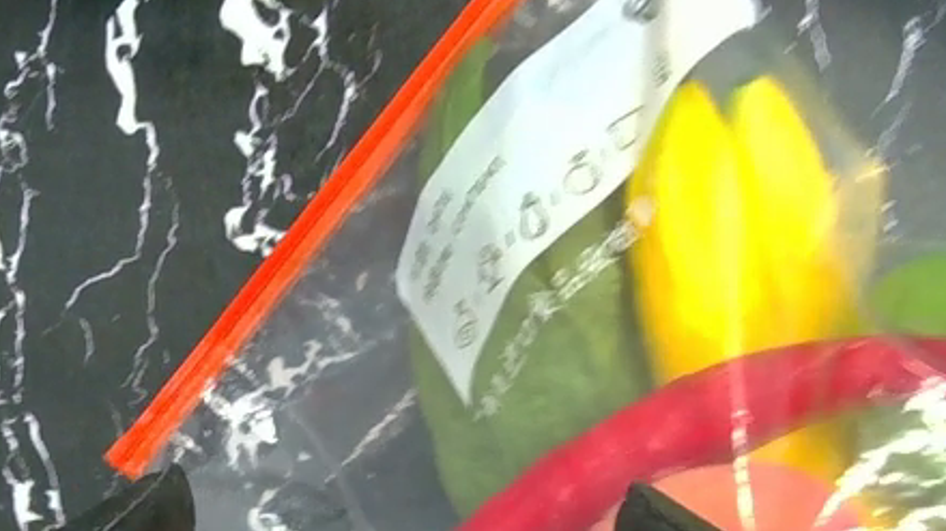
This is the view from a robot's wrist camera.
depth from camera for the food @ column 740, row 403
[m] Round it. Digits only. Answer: 0.21
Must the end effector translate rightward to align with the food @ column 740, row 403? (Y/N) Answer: Y.
